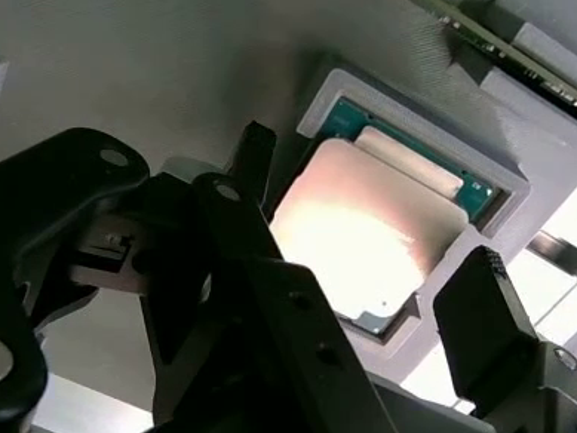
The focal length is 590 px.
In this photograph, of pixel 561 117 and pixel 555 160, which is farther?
pixel 555 160

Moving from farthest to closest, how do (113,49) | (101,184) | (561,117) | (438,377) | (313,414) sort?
(438,377) → (113,49) → (561,117) → (101,184) → (313,414)

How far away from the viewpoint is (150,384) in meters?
0.195

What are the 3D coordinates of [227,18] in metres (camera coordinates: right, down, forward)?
(-0.014, -0.045, 0.139)

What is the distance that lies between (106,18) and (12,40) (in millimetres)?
24

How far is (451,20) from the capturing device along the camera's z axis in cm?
11.9

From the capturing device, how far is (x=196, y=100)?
0.148 m

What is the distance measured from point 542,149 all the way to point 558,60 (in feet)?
0.119

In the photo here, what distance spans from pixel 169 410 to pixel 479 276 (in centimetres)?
7.9

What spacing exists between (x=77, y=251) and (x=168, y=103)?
0.181 feet

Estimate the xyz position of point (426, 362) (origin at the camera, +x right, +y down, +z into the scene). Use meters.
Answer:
(0.047, 0.049, 0.194)

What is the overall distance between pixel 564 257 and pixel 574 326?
0.089 feet

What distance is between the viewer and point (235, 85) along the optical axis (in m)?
0.146

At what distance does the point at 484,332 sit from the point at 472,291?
1.4cm

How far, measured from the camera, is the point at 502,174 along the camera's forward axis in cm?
14.1

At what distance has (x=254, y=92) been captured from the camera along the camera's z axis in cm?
14.7

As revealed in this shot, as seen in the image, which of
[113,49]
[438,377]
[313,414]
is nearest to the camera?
[313,414]

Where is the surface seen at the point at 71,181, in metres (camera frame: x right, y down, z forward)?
(-0.035, -0.006, 0.098)

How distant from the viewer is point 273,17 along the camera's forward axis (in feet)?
0.453

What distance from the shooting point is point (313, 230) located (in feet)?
0.481

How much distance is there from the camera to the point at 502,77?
0.386 feet

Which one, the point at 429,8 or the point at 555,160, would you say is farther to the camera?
the point at 555,160

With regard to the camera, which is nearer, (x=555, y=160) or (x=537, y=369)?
(x=537, y=369)
